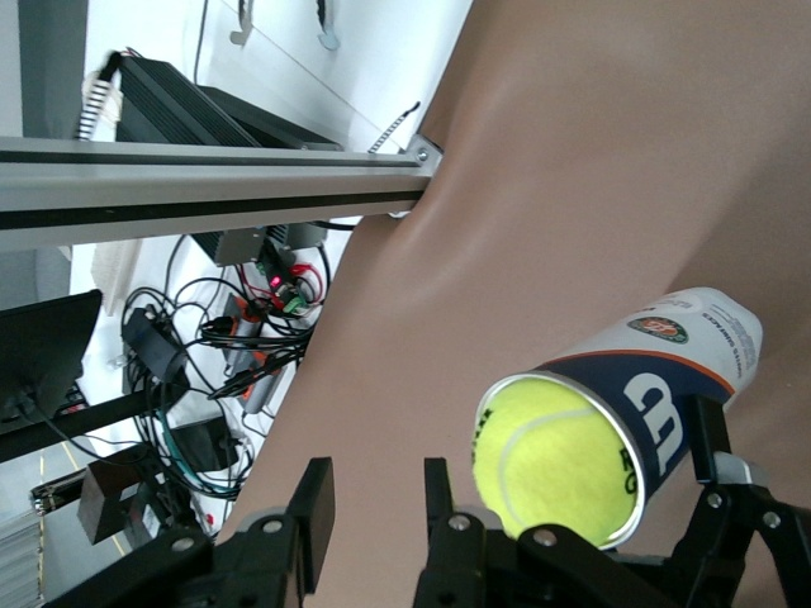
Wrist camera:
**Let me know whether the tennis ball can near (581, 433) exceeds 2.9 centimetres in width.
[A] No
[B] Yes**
B

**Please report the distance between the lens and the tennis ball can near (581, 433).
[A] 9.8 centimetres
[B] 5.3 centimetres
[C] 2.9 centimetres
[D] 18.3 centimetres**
D

